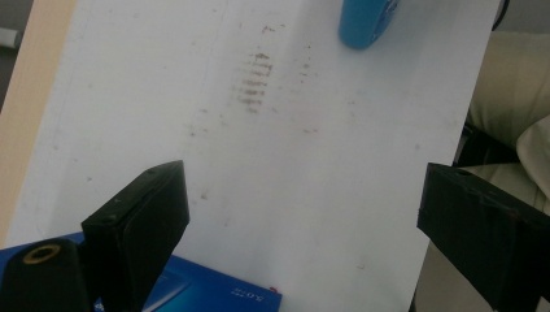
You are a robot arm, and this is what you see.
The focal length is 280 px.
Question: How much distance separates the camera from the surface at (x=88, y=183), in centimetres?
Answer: Around 36.0 centimetres.

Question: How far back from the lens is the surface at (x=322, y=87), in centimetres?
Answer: Close to 32.5 centimetres.

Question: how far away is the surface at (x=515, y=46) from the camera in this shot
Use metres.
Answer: Maybe 0.420 metres.

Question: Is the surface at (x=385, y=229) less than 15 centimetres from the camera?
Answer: No

